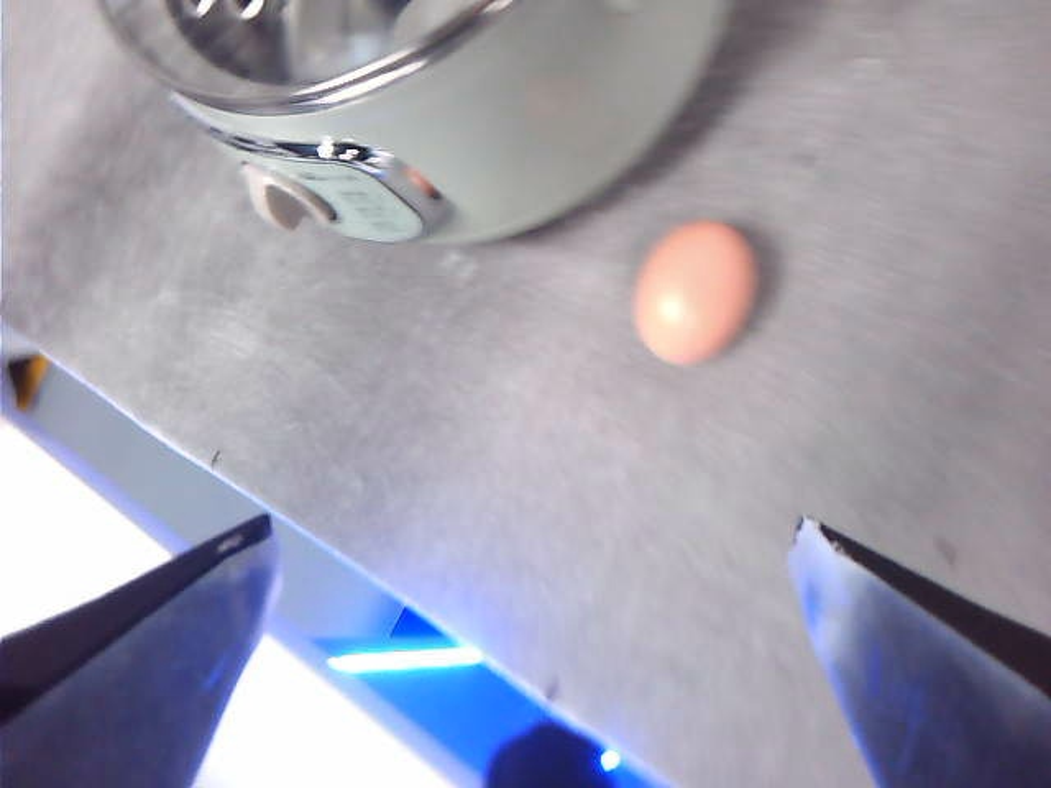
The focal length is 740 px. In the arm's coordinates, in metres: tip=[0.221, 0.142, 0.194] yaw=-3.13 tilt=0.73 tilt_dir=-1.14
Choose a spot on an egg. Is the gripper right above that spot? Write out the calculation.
Egg: at (697, 291)
Spot straight below the gripper: (687, 575)
Offset right in the image ≈ 0.014 m
Offset up in the image ≈ 0.106 m
Image right, in the arm's axes = (cos(yaw), sin(yaw)) = (cos(-3.13), sin(-3.13)) = (-1.000, -0.012)
Image up, in the arm's axes = (-sin(yaw), cos(yaw)) = (0.012, -1.000)
Move = offset right × image right + offset up × image up = 0.014 × (-1.000, -0.012) + 0.106 × (0.012, -1.000) = (-0.013, -0.106) m
New position = tip + move = (0.221, 0.142) + (-0.013, -0.106) = (0.208, 0.036) m
Distance to move = √((-0.013)² + (-0.106)²) = 0.107 m
Lined up (within 0.02 m)? 0.107 ≥ 0.02, so no
